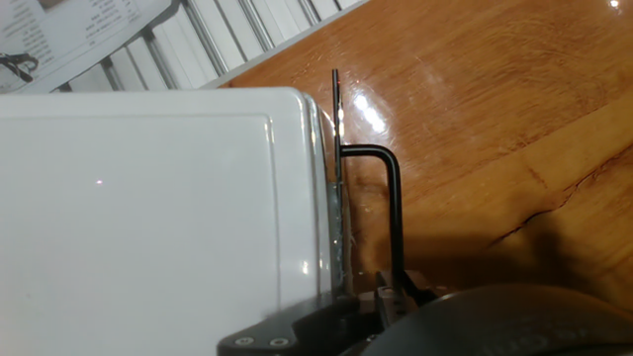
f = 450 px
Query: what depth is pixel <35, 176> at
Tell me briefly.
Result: The distance from the camera to pixel <35, 176> is 7.3 inches.
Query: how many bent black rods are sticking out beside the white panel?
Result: there's one bent black rod.
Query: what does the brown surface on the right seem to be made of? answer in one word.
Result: wood
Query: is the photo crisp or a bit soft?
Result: it's a bit soft and grainy, with some bright glare on the shiny surfaces.
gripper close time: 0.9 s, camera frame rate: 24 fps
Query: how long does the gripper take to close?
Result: the gripper close time is 0.9 s.
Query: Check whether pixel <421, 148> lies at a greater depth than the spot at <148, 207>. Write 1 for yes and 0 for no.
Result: 1
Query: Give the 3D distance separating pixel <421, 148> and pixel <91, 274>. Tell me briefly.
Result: The distance of pixel <421, 148> from pixel <91, 274> is about 10.4 inches.
